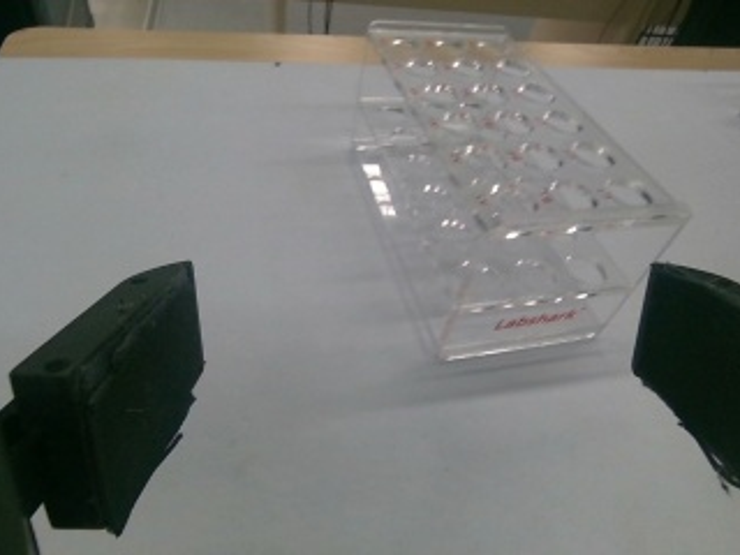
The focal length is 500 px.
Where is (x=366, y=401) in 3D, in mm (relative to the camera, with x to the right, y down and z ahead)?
(-1, 46, 188)

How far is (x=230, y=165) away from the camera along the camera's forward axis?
0.908 feet

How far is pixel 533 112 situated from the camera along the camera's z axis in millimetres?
217

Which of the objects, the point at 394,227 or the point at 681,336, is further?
the point at 394,227

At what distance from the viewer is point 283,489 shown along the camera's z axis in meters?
0.162

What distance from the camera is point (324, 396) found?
0.187 m

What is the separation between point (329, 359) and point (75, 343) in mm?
137

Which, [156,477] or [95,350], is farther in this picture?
[156,477]

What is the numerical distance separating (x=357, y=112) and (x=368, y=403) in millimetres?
215

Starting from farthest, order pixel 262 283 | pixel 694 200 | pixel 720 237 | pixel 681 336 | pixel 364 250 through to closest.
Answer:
pixel 694 200
pixel 720 237
pixel 364 250
pixel 262 283
pixel 681 336

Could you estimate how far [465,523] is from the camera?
0.163 meters

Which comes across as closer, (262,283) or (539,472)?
(539,472)

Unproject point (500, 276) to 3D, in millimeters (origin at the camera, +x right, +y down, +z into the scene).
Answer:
(46, 0, 178)

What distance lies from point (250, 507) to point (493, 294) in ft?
0.358

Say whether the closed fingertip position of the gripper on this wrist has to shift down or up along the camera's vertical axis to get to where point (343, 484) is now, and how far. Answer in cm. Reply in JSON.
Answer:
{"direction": "down", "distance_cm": 6.7}

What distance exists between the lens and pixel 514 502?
17.0cm

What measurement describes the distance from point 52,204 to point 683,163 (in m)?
0.386

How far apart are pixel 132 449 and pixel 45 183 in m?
0.227

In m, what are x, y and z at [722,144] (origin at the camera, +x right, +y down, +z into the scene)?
(0.262, -0.099, 0.373)

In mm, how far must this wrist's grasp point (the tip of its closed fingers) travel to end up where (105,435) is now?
67

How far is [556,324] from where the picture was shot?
20.8 cm

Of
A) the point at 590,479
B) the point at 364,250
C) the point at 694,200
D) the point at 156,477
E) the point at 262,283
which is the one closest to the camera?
the point at 156,477

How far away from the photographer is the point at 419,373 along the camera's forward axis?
19.9 centimetres

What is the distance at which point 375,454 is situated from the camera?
174 millimetres

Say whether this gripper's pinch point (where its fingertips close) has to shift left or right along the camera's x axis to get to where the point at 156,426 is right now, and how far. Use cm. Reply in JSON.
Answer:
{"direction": "left", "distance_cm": 4.1}

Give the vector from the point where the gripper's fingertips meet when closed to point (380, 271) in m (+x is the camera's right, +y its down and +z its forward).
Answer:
(-0.004, -0.005, 0.124)

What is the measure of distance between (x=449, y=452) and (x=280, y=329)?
8.1 cm
